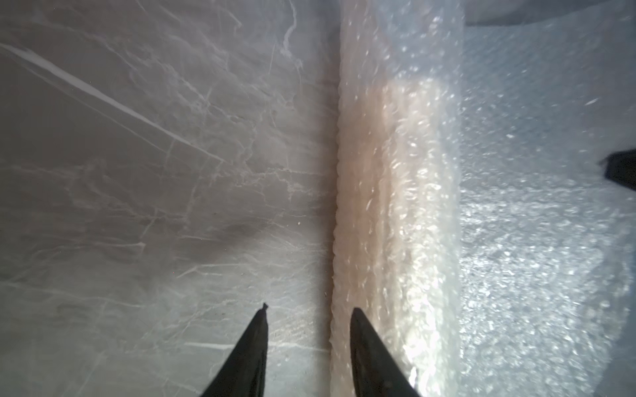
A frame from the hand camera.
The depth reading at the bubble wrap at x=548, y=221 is 19 cm.
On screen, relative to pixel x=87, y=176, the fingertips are lower.
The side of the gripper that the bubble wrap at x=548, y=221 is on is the right.
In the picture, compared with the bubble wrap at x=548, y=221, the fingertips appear lower.
